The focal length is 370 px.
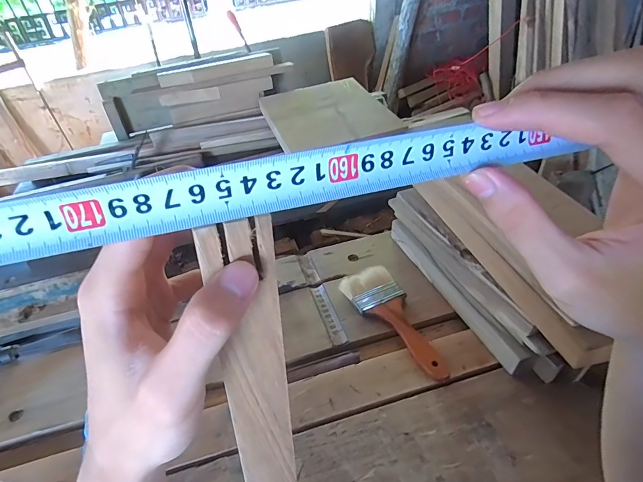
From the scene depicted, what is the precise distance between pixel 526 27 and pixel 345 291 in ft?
7.494

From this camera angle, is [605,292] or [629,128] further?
[605,292]

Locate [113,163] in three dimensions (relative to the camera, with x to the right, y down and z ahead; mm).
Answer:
(-588, -219, 1004)

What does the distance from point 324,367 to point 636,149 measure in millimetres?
396

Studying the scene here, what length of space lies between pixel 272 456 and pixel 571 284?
0.566ft

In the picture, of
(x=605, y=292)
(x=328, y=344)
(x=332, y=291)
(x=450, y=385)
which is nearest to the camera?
(x=605, y=292)

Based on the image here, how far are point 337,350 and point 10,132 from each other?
8.696 ft

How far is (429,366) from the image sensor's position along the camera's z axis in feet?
1.501

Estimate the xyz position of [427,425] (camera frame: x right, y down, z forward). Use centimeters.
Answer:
(11.3, 19.9, 41.4)

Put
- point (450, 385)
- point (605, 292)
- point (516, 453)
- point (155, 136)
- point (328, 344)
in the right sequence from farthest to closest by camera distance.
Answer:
1. point (155, 136)
2. point (328, 344)
3. point (450, 385)
4. point (516, 453)
5. point (605, 292)

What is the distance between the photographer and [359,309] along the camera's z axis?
0.527m

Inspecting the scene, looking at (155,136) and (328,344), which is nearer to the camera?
(328,344)

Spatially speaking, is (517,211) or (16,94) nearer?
(517,211)

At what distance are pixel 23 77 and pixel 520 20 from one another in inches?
111.37

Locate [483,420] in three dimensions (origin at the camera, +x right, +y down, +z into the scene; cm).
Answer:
(17.1, 19.3, 41.6)

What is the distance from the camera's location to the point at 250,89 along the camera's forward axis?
3.667 ft

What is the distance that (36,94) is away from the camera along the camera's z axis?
6.778 feet

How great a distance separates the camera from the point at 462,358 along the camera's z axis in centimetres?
47.1

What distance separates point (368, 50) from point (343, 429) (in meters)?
2.617

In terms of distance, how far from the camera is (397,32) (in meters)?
2.397

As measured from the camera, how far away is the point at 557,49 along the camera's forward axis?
2.080 meters

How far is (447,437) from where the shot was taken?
0.404 metres

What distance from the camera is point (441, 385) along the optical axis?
449 millimetres
